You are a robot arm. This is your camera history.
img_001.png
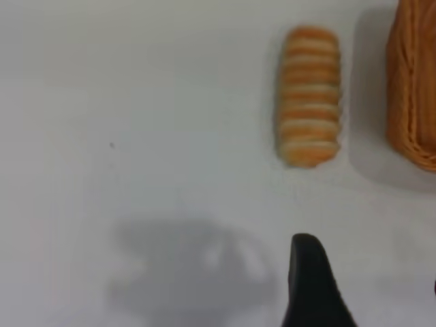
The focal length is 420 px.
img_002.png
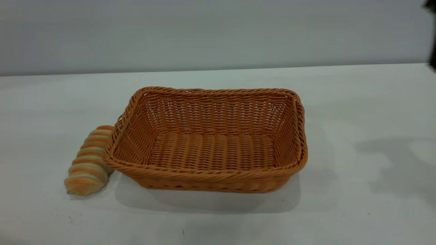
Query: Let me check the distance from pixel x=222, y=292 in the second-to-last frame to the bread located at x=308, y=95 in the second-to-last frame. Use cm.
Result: 20.8 cm or so.
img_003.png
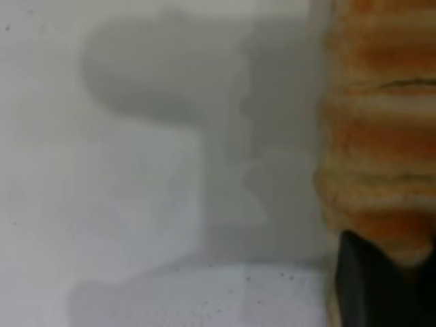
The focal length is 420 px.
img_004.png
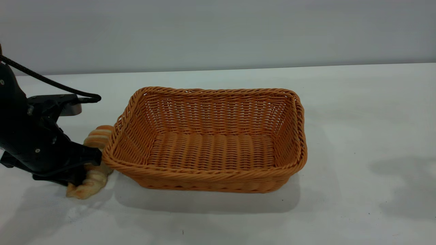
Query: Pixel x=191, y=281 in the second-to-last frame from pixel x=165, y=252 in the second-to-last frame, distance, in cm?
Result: 1.3 cm or so.
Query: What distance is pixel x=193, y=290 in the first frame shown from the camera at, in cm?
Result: Pixel x=193, y=290 in the first frame shown sits about 40.6 cm away.
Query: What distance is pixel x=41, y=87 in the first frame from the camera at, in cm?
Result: 42.8 cm or so.
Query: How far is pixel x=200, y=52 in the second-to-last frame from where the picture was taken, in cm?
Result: It's roughly 12.9 cm from the lens.
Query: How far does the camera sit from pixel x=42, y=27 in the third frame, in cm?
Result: 12.6 cm or so.
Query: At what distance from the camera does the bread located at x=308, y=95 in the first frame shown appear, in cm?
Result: 40.4 cm, roughly.
